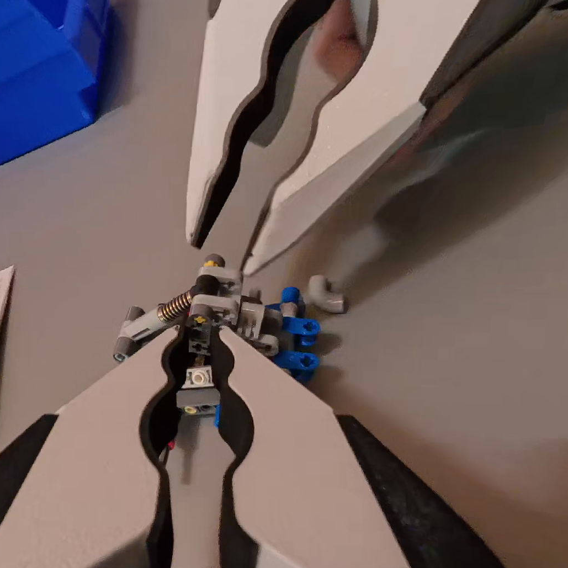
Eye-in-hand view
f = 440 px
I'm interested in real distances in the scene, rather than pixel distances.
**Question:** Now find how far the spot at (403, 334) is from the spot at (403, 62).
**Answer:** Approximately 91 mm

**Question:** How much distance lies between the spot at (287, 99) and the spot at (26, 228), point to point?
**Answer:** Approximately 207 mm

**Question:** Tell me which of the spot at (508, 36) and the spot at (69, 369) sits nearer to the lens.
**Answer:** The spot at (508, 36)

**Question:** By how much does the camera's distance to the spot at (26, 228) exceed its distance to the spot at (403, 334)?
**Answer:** Approximately 110 mm

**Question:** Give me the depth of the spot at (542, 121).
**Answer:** Approximately 237 mm

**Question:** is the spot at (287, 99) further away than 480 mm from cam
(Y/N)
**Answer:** N

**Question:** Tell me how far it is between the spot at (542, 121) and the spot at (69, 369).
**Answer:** Approximately 244 mm

